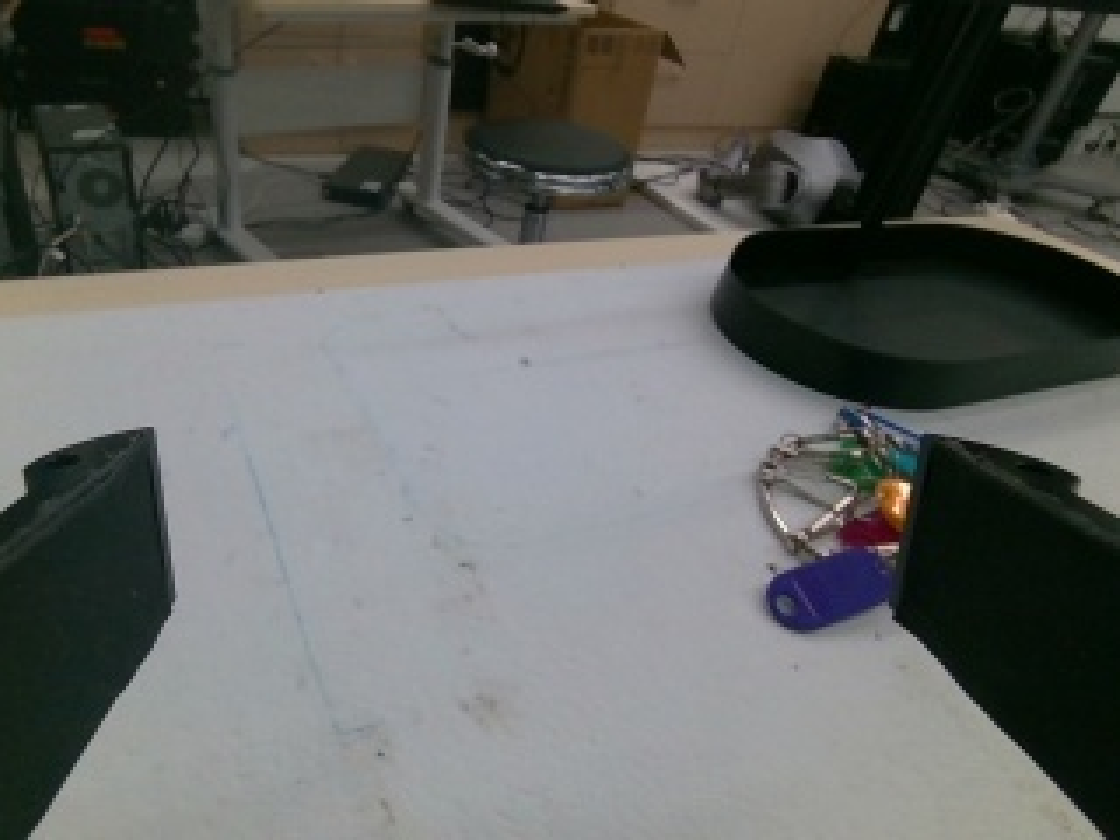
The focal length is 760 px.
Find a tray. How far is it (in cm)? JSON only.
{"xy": [904, 316], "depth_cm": 47.7}
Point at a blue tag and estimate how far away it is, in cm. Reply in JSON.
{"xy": [827, 589], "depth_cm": 26.6}
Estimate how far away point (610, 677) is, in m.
0.237
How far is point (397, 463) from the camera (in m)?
0.309
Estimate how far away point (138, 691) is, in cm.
21.6
